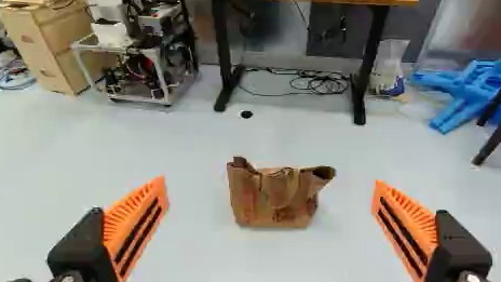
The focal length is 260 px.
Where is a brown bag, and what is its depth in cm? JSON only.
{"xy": [276, 197], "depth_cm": 95.3}
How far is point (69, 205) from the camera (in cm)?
110.2
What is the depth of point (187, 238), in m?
1.01
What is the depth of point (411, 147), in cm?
143.1
